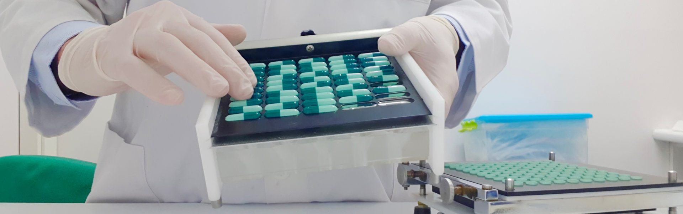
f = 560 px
Question: How far is the blue plastic lid from me, looking through this camera?
Answer: The depth is 104 cm.

Question: Tell me how far it is between the blue plastic lid at column 531, row 117 and the white latex glove at column 428, row 51.
Answer: About 61 cm apart.

